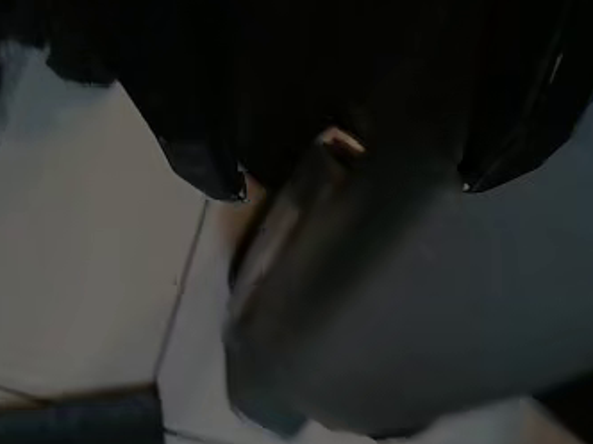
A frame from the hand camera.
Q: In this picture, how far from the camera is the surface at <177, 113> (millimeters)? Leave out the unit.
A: 82
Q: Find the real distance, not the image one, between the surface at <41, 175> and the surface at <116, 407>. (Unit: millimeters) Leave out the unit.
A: 191
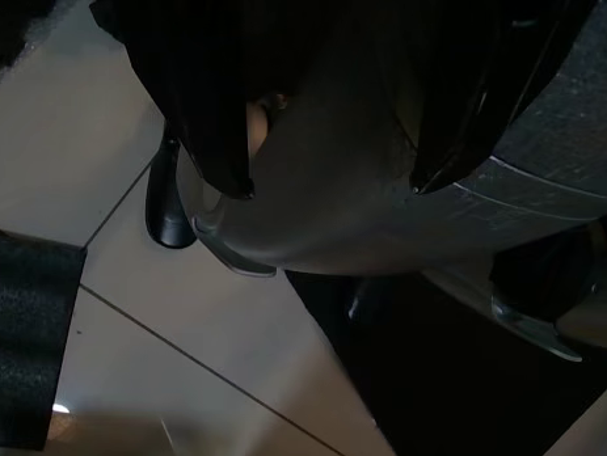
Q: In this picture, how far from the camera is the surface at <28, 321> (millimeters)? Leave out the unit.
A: 517
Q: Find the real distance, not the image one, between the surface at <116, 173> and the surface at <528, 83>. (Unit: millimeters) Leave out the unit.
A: 552
